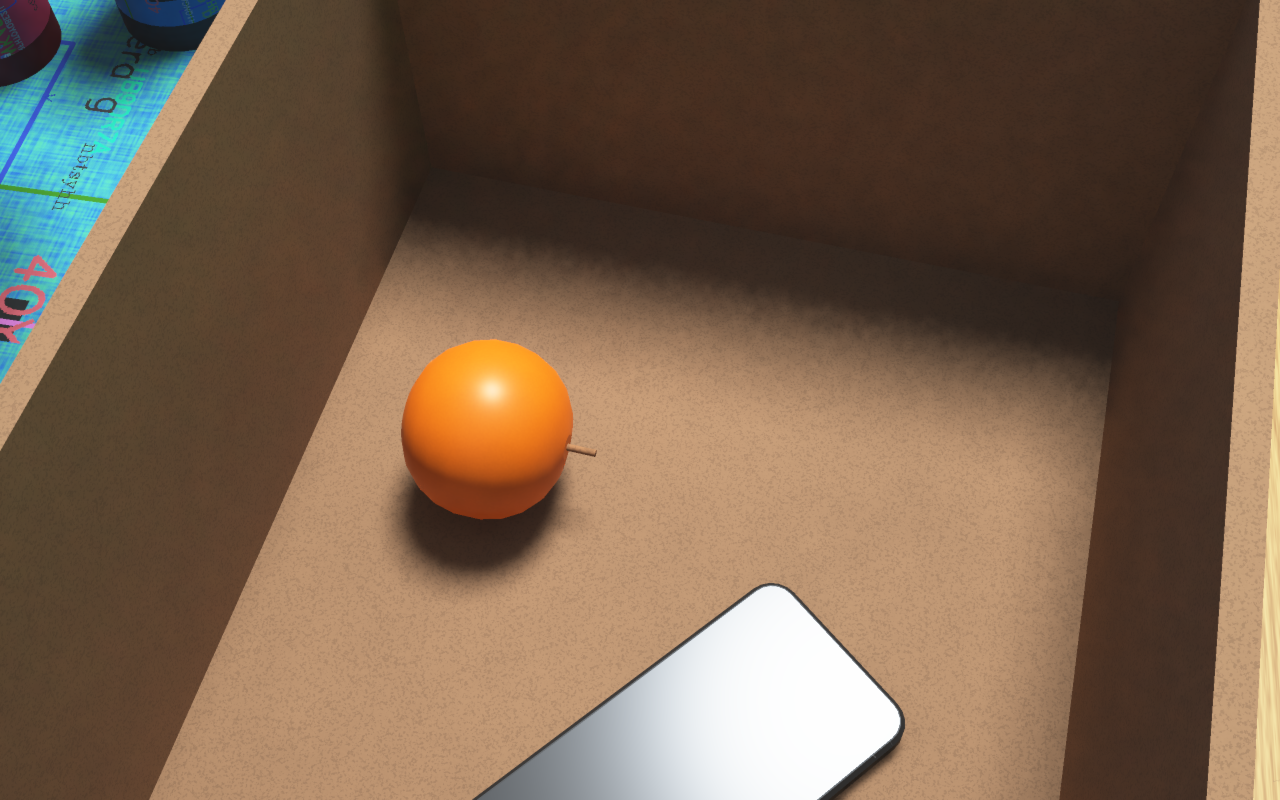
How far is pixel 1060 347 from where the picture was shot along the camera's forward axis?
0.567 meters

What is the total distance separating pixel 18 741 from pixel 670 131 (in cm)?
31.1

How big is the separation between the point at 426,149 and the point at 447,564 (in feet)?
0.601

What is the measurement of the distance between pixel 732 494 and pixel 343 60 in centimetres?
20.3

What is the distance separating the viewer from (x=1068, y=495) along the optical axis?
533 millimetres

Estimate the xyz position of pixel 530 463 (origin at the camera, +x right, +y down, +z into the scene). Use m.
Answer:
(-0.036, 0.021, 0.493)

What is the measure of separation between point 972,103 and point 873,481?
13.7 cm

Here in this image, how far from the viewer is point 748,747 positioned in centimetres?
47.7

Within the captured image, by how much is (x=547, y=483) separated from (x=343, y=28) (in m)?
0.168

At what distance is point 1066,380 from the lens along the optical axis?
0.559m

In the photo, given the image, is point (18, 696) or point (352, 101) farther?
point (352, 101)

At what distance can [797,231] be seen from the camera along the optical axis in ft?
1.948

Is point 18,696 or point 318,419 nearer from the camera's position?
point 18,696

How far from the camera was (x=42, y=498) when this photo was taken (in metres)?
0.379

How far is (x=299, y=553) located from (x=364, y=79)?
16.9 cm

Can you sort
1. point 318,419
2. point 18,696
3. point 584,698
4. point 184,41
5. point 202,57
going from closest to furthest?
point 18,696
point 202,57
point 584,698
point 318,419
point 184,41

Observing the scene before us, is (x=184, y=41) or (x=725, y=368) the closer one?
(x=725, y=368)

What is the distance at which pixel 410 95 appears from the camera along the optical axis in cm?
57.9

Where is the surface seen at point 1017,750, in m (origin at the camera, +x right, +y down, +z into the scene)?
(0.122, 0.113, 0.483)

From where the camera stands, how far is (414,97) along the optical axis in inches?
22.97

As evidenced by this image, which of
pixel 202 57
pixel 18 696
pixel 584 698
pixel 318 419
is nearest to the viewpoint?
pixel 18 696

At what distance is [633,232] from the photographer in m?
0.601

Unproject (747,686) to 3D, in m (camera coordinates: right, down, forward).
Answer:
(0.035, 0.094, 0.488)
